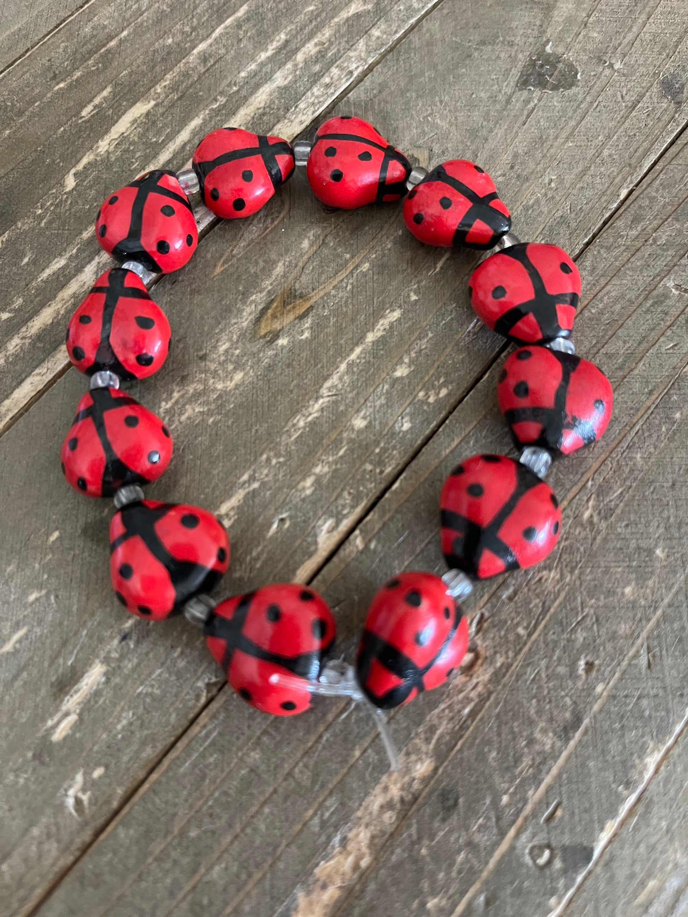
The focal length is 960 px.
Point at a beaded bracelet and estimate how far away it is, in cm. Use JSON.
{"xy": [470, 497], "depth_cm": 11.3}
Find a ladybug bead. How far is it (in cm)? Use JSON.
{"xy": [410, 639], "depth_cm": 10.5}
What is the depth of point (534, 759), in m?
0.111
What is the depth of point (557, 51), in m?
0.146
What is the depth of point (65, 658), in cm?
11.6
